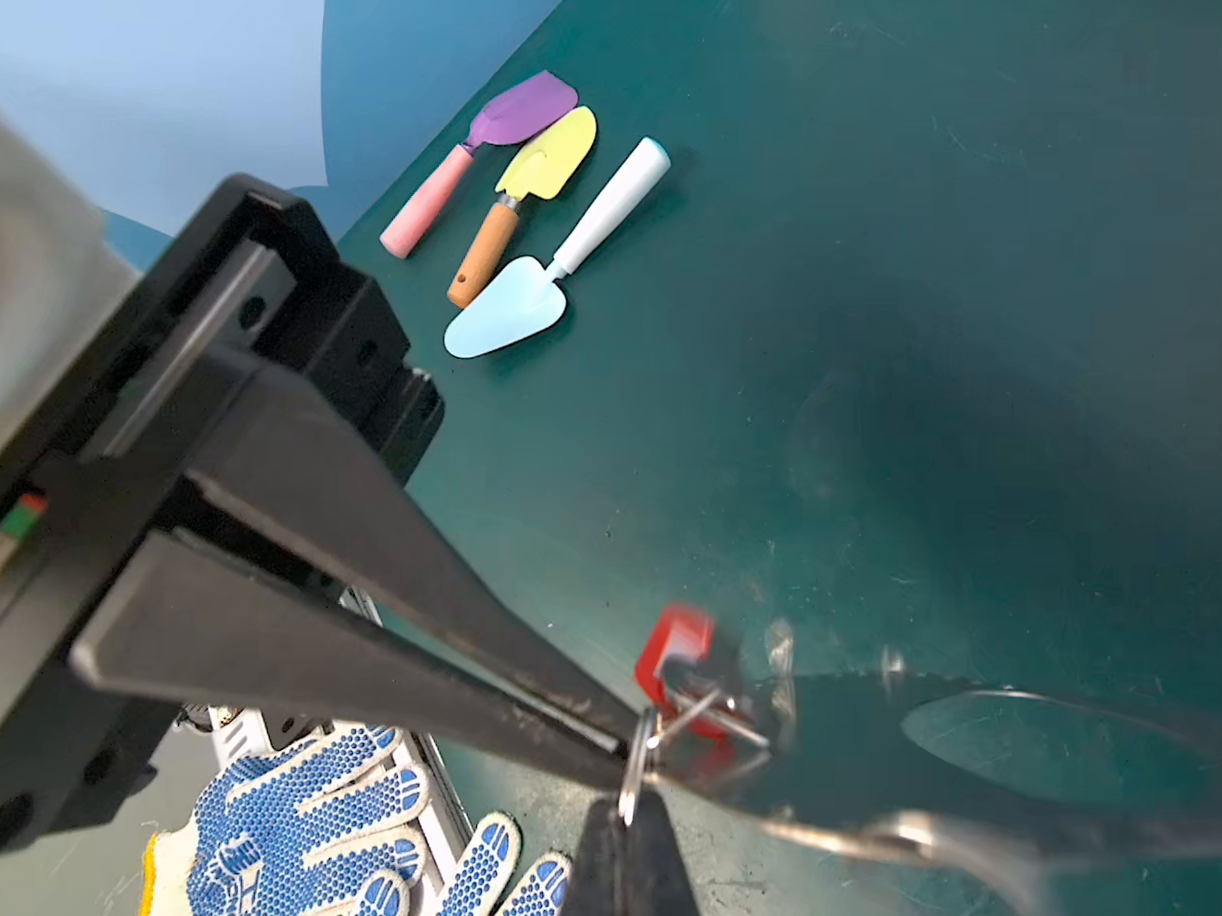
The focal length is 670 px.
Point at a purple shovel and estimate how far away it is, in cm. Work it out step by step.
Position in the image: (527, 106)
Endpoints: (380, 238), (559, 80)
Apparent span = √((559 - 380)² + (238 - 80)²) = 239 px
Actual span ≈ 20.0 cm
Depth = focal length × actual span / apparent span = 670 × 20.0 / 239 = 56.1 cm
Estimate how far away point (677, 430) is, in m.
0.41
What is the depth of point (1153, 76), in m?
0.37
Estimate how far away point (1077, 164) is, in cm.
36.7
